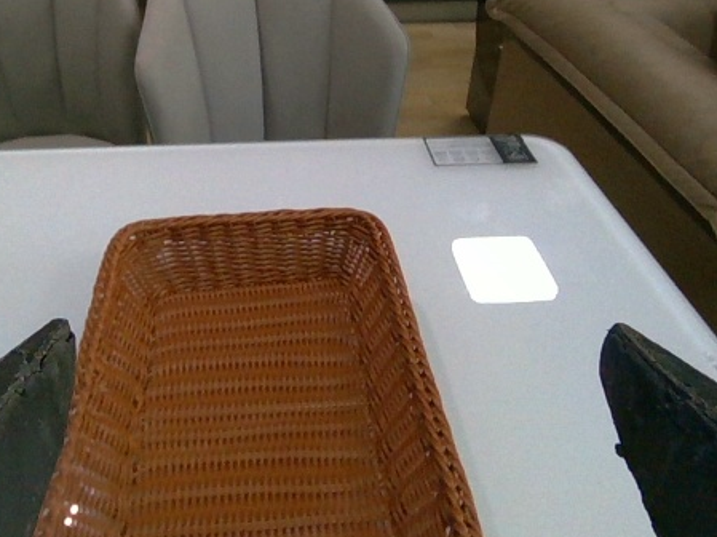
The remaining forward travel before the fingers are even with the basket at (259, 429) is 233 mm.
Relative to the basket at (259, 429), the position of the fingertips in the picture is higher.
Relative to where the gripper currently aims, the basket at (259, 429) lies 28 mm to the left and 299 mm down.
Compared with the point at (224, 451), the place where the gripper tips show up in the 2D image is higher.
